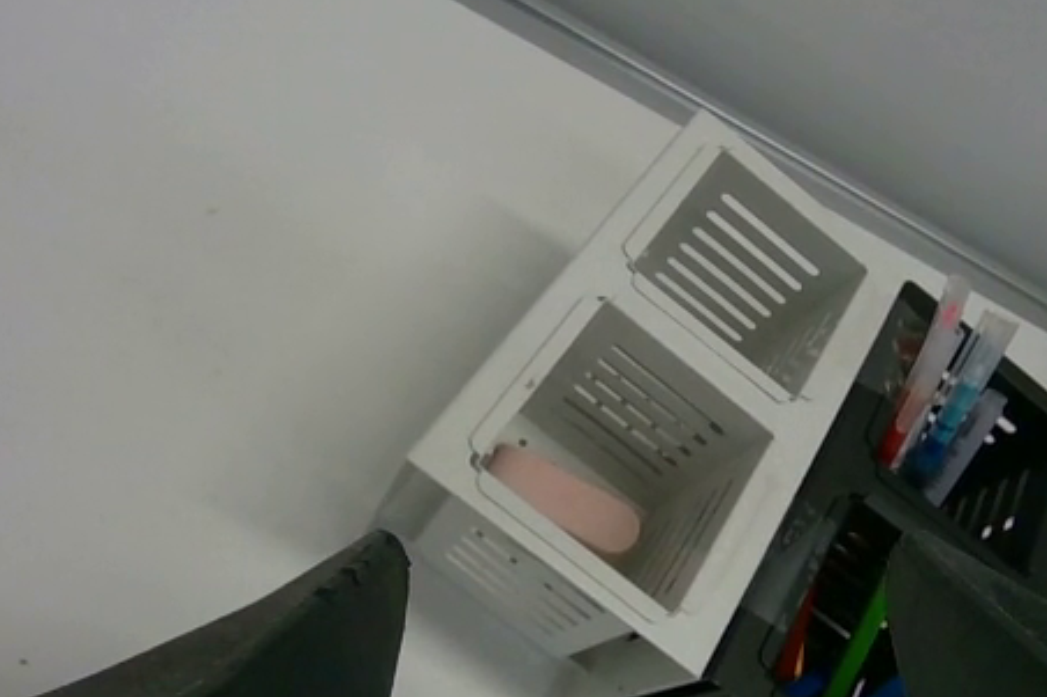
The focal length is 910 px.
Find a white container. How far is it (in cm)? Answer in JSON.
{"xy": [684, 362], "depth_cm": 30.3}
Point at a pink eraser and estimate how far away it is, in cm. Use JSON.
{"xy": [582, 508], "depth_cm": 34.1}
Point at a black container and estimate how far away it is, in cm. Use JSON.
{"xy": [1008, 512], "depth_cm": 37.2}
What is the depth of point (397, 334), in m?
0.403
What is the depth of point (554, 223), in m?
0.462
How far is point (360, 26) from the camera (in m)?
0.458
